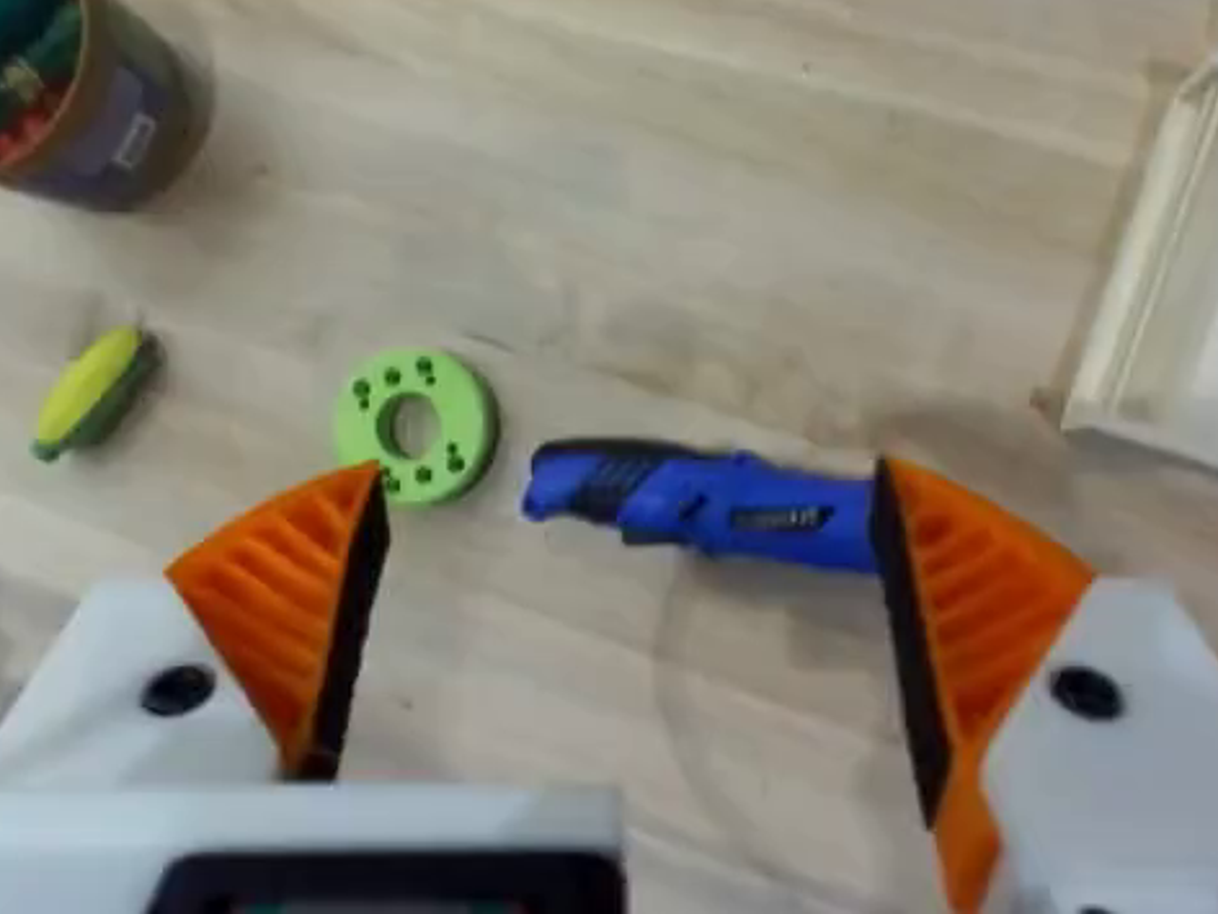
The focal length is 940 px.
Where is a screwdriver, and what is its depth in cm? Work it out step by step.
Pixel: (713, 502)
Opposite edges: (696, 551), (709, 451)
Span in pixels = sqrt((709 - 696)^2 + (551 - 451)^2) = 101 px
Physical span: about 5.1 cm
Depth = focal length * physical span / span in pixels = 940 * 5.1 / 101 = 47.5 cm
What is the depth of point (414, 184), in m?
0.546
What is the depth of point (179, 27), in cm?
58.0
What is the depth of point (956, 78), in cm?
49.3
